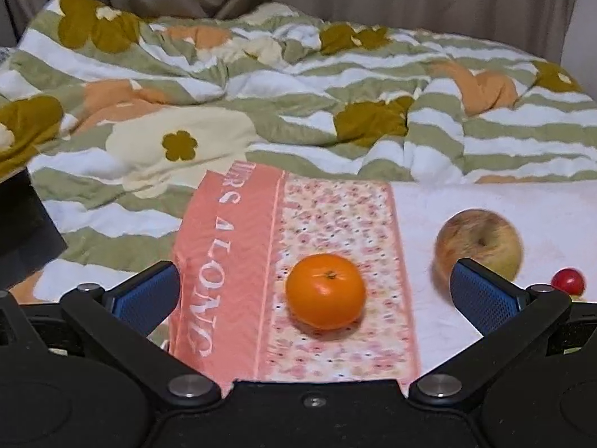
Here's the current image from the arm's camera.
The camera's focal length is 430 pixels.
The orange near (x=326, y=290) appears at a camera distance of 11.1 inches.
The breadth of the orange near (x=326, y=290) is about 2.3 inches.
